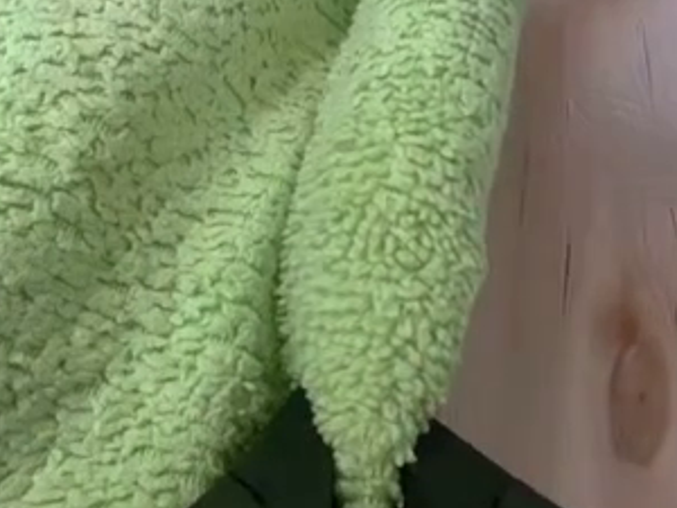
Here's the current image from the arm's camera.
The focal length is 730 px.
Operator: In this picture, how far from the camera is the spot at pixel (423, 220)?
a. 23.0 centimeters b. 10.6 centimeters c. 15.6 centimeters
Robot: b. 10.6 centimeters
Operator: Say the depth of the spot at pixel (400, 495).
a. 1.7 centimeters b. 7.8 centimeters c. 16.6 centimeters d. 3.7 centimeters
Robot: b. 7.8 centimeters
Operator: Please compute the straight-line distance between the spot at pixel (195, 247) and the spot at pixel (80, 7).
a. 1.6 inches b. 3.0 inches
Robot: a. 1.6 inches
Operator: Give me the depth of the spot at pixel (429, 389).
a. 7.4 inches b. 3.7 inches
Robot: b. 3.7 inches
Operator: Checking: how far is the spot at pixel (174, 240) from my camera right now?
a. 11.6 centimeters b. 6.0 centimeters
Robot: a. 11.6 centimeters
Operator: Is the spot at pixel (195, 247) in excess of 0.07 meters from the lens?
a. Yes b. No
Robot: a. Yes
